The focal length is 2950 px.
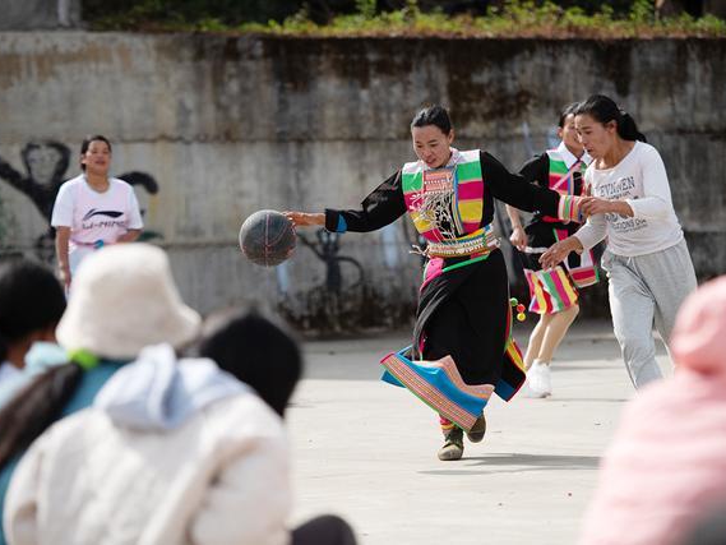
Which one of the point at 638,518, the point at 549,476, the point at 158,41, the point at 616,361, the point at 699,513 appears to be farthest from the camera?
the point at 158,41

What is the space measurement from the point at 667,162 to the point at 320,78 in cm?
365

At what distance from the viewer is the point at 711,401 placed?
5860mm

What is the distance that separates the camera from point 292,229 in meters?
15.8

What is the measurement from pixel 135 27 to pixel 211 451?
876 inches

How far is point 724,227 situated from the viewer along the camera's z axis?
1142 inches

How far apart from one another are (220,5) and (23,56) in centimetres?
1104

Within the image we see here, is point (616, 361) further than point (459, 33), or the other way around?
point (459, 33)

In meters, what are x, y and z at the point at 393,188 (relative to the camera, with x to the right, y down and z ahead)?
(0.16, -0.44, 15.29)

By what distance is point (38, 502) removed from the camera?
6.41m

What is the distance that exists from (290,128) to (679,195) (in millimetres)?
4060

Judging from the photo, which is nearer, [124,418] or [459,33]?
[124,418]

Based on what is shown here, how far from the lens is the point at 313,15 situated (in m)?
36.7

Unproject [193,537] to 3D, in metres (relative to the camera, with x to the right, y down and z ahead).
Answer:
(-0.35, 0.55, 6.12)

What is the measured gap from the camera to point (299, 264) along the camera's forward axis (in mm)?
27129

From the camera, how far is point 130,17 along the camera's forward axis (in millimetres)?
30017

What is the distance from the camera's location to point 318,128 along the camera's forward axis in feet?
90.1

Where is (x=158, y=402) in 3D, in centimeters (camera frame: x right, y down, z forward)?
(-42, 27, 611)

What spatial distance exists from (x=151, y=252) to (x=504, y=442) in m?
9.20

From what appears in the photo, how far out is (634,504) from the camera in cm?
596

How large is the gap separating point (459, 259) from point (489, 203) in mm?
328

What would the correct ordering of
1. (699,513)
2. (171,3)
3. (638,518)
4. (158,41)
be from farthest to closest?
(171,3) > (158,41) > (638,518) > (699,513)

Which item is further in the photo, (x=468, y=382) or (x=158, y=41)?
(x=158, y=41)
